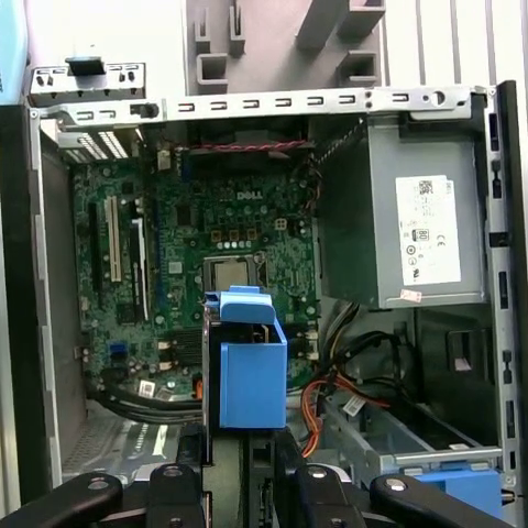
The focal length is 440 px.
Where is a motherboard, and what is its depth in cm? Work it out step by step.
Pixel: (178, 226)
Endpoints: (79, 279), (316, 266)
Apparent size = √((316 - 79)² + (279 - 266)²) = 237 px
Real size ≈ 24.4 cm
Depth = focal length · real size / apparent size = 440 · 24.4 / 237 = 45.3 cm
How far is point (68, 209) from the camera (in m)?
0.433
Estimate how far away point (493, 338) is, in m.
0.307
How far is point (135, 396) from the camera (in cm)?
37.9
